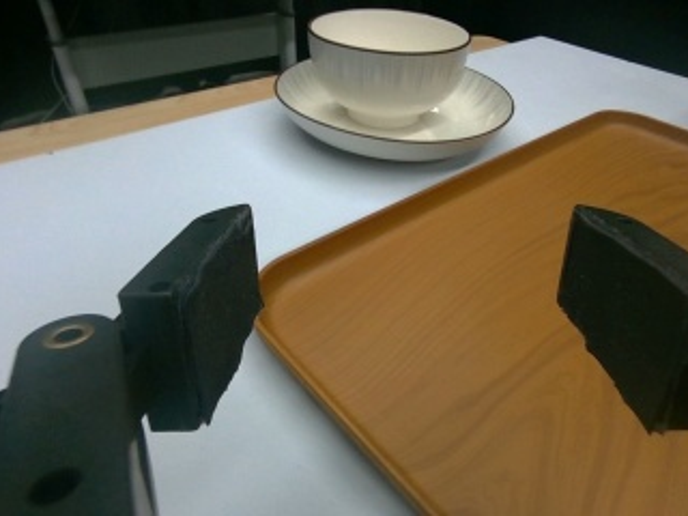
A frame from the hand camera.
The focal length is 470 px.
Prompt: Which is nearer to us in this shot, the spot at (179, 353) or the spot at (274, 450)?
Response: The spot at (179, 353).

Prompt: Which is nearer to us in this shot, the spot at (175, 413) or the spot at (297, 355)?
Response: The spot at (175, 413).

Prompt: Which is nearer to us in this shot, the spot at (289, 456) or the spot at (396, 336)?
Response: The spot at (289, 456).

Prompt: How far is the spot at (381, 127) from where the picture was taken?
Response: Roughly 34.9 centimetres.

